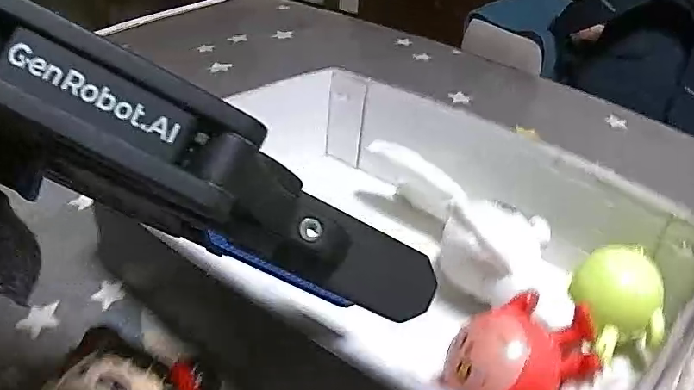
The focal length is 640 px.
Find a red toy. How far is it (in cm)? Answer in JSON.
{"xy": [507, 360], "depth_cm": 24.9}
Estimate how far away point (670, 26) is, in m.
1.202
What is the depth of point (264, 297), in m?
0.231
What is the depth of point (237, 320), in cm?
25.2
